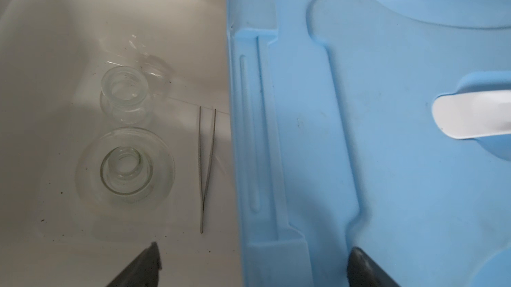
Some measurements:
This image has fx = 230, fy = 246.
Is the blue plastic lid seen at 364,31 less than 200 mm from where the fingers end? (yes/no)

yes

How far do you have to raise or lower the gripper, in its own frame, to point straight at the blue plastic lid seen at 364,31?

up: 75 mm

